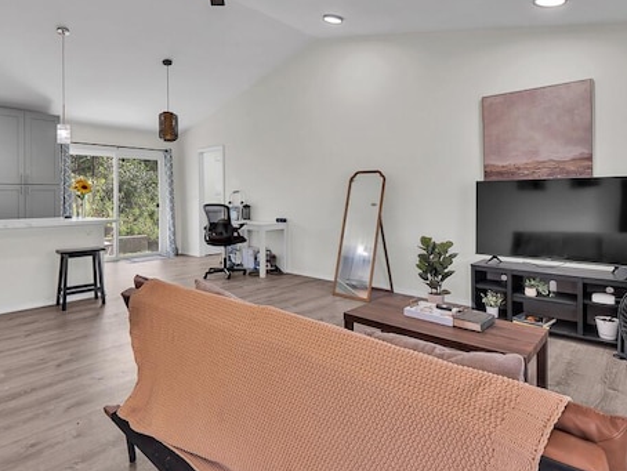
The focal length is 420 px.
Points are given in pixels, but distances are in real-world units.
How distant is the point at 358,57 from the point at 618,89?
2722mm

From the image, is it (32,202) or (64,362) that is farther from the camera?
(32,202)

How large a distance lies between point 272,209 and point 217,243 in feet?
3.32

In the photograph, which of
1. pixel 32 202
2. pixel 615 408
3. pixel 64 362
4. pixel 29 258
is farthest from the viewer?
pixel 32 202

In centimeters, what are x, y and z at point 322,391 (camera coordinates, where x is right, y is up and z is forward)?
(2, -37, 103)

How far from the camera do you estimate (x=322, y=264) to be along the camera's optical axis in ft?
18.8

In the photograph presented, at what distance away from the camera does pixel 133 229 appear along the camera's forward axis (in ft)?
25.0

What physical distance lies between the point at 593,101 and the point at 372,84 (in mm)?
2307

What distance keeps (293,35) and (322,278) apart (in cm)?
315

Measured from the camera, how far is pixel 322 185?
18.4 feet

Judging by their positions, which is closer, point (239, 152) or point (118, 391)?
point (118, 391)

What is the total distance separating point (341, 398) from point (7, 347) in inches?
135

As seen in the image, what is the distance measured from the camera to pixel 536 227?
3643mm

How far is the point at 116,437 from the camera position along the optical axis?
85.8 inches

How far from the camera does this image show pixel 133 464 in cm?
196

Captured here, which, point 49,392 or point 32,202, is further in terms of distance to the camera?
point 32,202

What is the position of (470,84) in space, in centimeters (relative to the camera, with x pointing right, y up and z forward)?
(158, 153, 413)

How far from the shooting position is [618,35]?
10.8 ft

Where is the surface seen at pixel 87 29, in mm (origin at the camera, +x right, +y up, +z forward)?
(-2356, 2156, 4291)

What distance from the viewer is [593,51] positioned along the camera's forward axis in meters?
3.41

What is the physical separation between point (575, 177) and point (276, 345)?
3.41 metres

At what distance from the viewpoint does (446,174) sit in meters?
4.38

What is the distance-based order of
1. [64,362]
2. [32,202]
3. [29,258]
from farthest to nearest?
1. [32,202]
2. [29,258]
3. [64,362]
